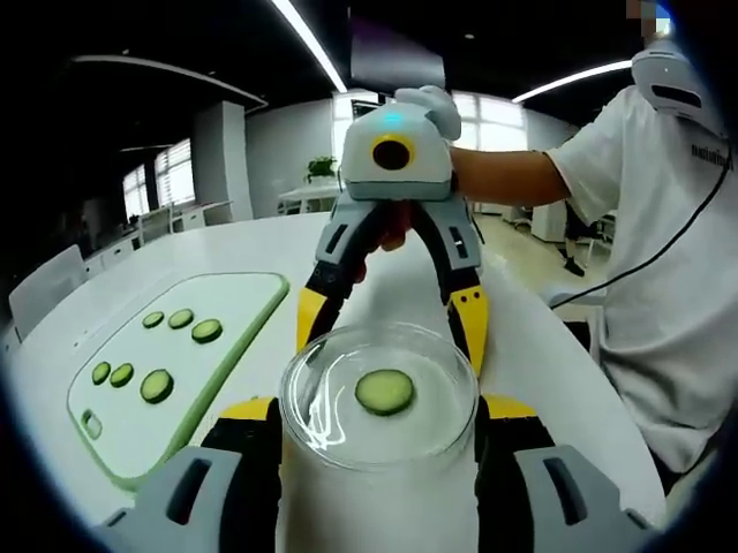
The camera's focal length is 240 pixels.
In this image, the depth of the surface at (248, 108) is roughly 3.5m.
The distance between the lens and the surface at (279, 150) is 4.1m.
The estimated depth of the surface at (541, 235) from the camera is 2.9m.
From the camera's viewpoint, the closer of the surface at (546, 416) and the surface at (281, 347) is the surface at (546, 416).
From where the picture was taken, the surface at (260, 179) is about 4.3m away.
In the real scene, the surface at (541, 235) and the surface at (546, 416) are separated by 3.7m, point to point.
